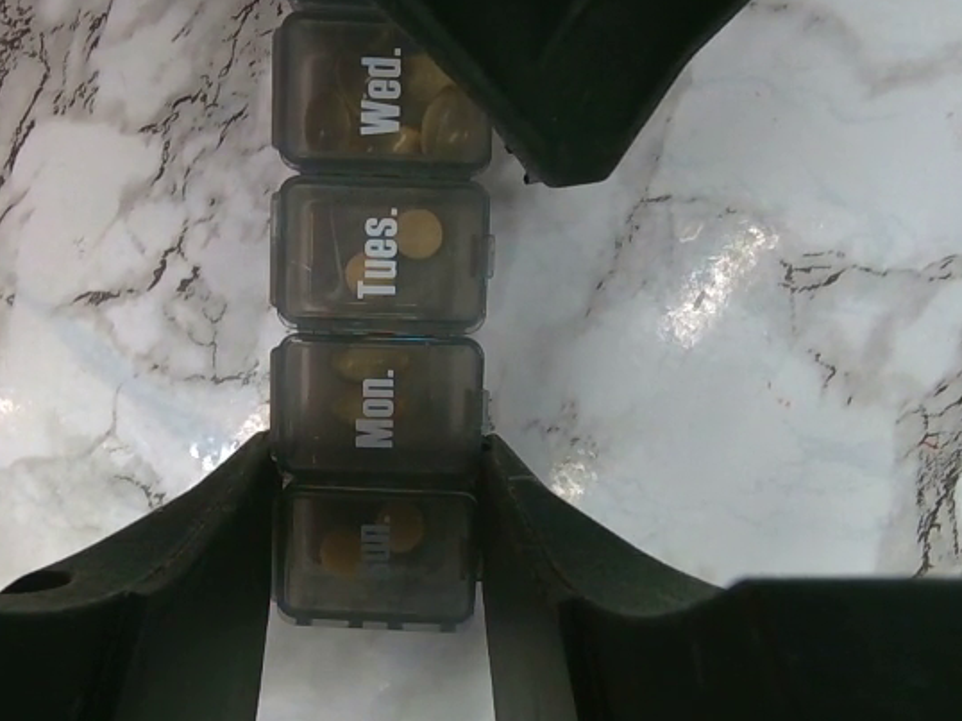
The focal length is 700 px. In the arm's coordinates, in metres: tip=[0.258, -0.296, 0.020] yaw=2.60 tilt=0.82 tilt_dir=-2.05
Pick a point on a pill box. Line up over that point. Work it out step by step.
Pill box: at (363, 557)
Spot straight below the gripper: (380, 452)
Gap right in the image ≈ -0.001 m
Gap up in the image ≈ -0.017 m
Image right, in the arm's axes = (cos(yaw), sin(yaw)) = (cos(2.60), sin(2.60)) = (-0.857, 0.516)
Image up, in the arm's axes = (-sin(yaw), cos(yaw)) = (-0.516, -0.857)
Move = gap right × image right + gap up × image up = -0.001 × (-0.857, 0.516) + (-0.017) × (-0.516, -0.857) = (0.010, 0.014) m
New position = tip + move = (0.258, -0.296) + (0.010, 0.014) = (0.268, -0.282) m
Distance to move = √(0.010² + 0.014²) = 0.017 m
Lined up already (within 0.02 m)? 0.017 < 0.02, so yes
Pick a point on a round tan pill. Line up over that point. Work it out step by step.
Round tan pill: at (419, 229)
Spot straight below the gripper: (380, 452)
Gap right in the image ≈ 0.010 m
Gap up in the image ≈ 0.044 m
Image right, in the arm's axes = (cos(yaw), sin(yaw)) = (cos(2.60), sin(2.60)) = (-0.857, 0.516)
Image up, in the arm's axes = (-sin(yaw), cos(yaw)) = (-0.516, -0.857)
Move = gap right × image right + gap up × image up = 0.010 × (-0.857, 0.516) + 0.044 × (-0.516, -0.857) = (-0.031, -0.033) m
New position = tip + move = (0.258, -0.296) + (-0.031, -0.033) = (0.227, -0.329) m
Distance to move = √((-0.031)² + (-0.033)²) = 0.045 m
Lined up already (within 0.02 m)? 0.045 ≥ 0.02, so no
